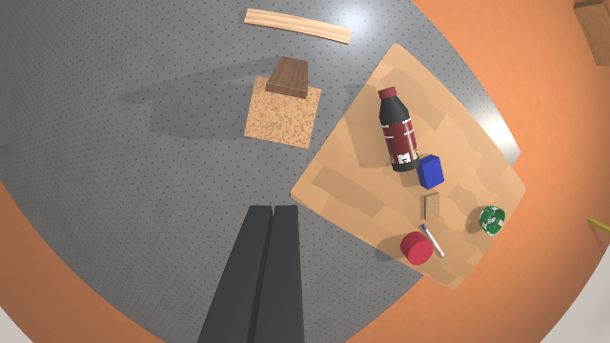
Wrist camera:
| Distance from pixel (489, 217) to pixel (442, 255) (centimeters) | 15 centimetres |
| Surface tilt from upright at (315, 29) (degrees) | 89° |
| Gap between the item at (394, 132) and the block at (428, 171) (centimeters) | 1 centimetre |
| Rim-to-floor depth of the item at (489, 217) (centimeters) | 3 centimetres |
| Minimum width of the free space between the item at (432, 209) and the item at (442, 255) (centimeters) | 1 centimetre |
